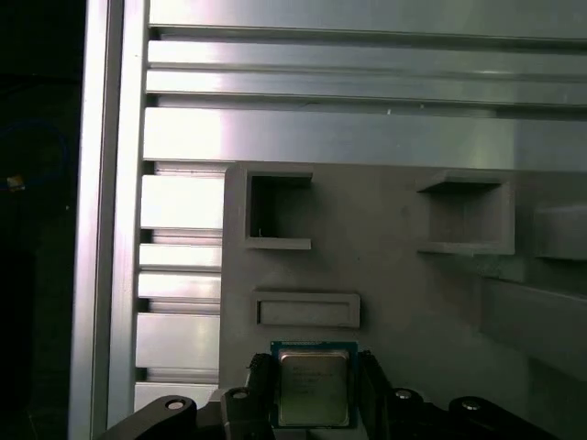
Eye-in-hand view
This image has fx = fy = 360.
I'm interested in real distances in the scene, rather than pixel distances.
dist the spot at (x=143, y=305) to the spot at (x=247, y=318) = 2.5 inches
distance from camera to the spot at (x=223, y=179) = 8.3 inches
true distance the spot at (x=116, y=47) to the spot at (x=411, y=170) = 7.4 inches
